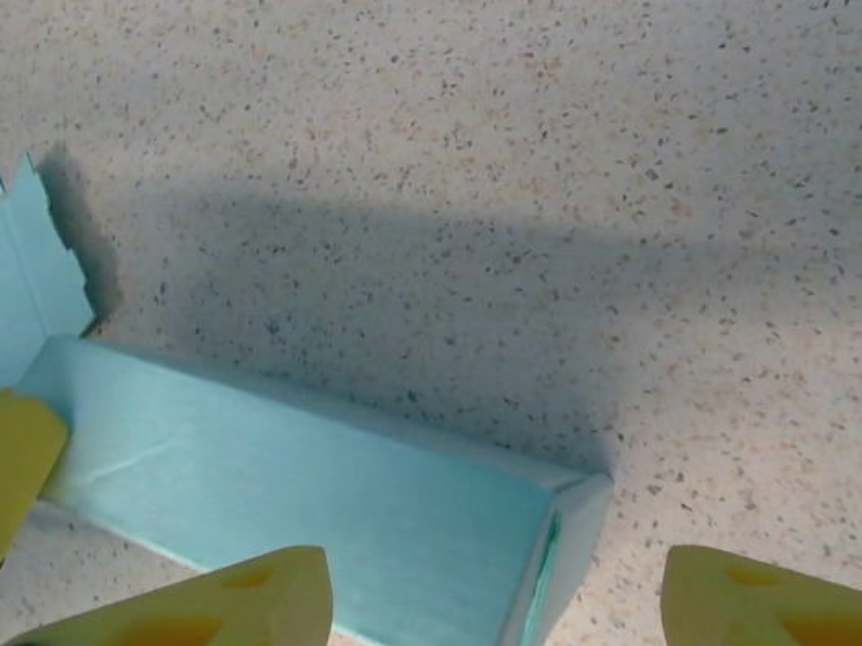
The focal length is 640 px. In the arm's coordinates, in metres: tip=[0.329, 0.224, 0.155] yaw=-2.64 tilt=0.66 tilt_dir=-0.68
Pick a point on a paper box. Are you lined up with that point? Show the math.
Paper box: pixel (459, 542)
Going straight down, the gripper lands at: (546, 539)
Error right in the picture: about -0.017 m
Error up in the picture: about -0.001 m
Picture right, in the arm's axes = (cos(yaw), sin(yaw)) = (cos(-2.64), sin(-2.64)) = (-0.877, -0.481)
Picture up, in the arm's axes = (-sin(yaw), cos(yaw)) = (0.481, -0.877)
Move = error right * picture right + error up * picture up = -0.017 * (-0.877, -0.481) + (-0.001) * (0.481, -0.877) = (0.014, 0.009) m
Target = tip + move = (0.329, 0.224) + (0.014, 0.009) = (0.343, 0.233) m
Length of the move = sqrt(0.014^2 + 0.009^2) = 0.017 m
Lined up (within 0.02 m)? 0.017 < 0.02, so yes
